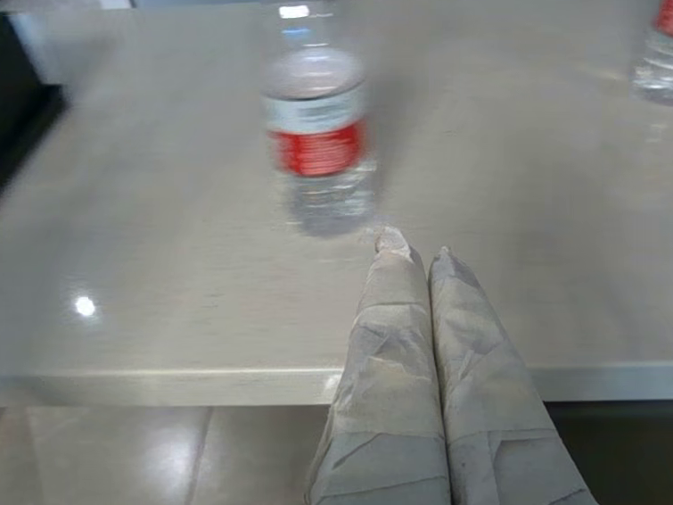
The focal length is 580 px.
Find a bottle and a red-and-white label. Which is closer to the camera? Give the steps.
Bottle: pixel (672, 78), depth ≈ 51.3 cm
Red-and-white label: pixel (315, 126), depth ≈ 34.9 cm
Compare the depths: 34.9 < 51.3
Answer: red-and-white label
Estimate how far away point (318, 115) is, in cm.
34.4
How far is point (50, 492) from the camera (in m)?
1.214
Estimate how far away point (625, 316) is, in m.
0.367
